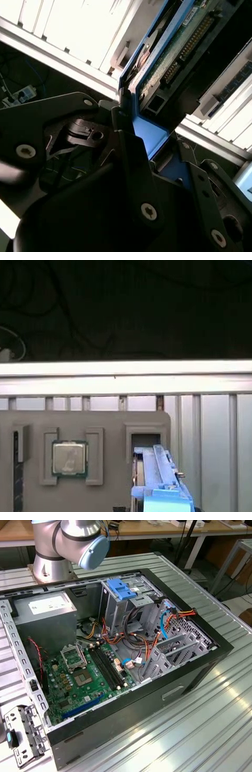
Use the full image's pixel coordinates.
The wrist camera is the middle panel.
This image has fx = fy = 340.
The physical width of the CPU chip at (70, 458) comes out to 0.035 meters.
